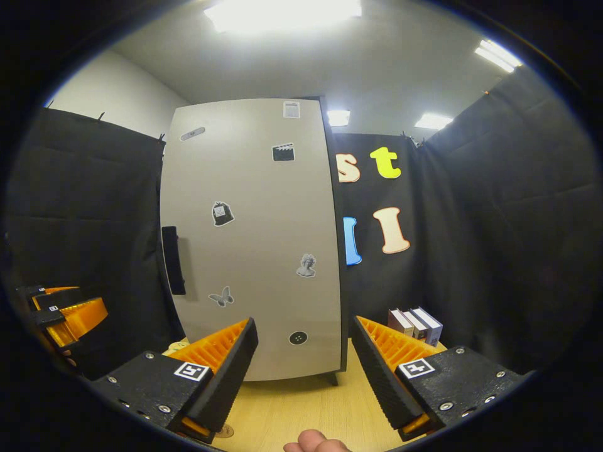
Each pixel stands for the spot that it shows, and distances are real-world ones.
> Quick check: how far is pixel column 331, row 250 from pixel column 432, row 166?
1084 mm
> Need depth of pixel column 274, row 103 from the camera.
322 mm
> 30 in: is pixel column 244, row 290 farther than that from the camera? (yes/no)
no
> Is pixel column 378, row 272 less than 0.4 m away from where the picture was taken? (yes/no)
no
